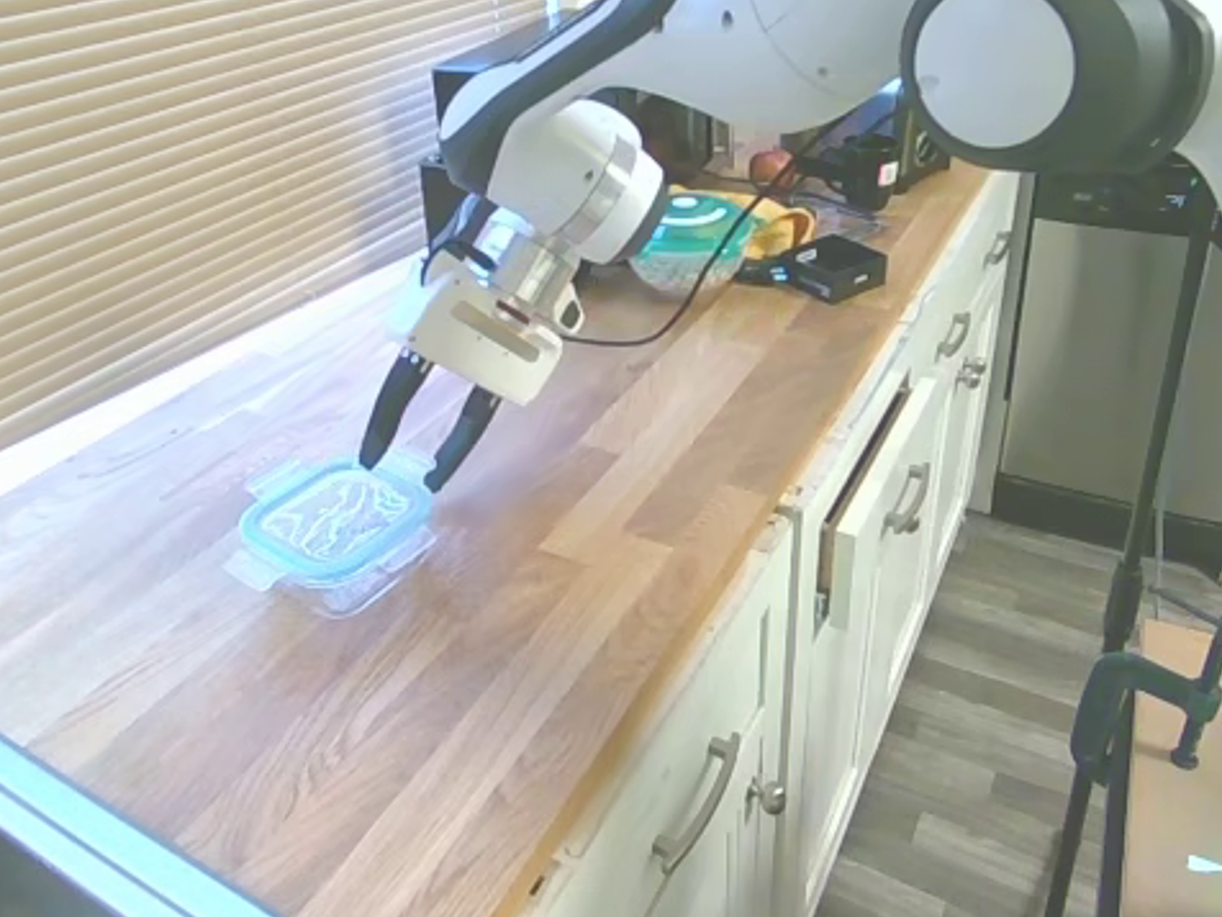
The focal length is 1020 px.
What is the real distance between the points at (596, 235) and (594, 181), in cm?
4.1
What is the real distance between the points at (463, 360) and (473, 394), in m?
0.074
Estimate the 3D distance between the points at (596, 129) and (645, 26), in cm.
15.9
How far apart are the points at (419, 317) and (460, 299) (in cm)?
4.4
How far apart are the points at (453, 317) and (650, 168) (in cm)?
19.2
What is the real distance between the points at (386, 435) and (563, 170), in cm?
25.7
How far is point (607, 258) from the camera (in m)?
0.770
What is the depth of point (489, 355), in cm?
85.2
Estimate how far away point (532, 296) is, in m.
0.828
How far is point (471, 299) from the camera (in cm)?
80.7
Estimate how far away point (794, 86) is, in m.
0.562
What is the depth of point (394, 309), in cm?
78.2
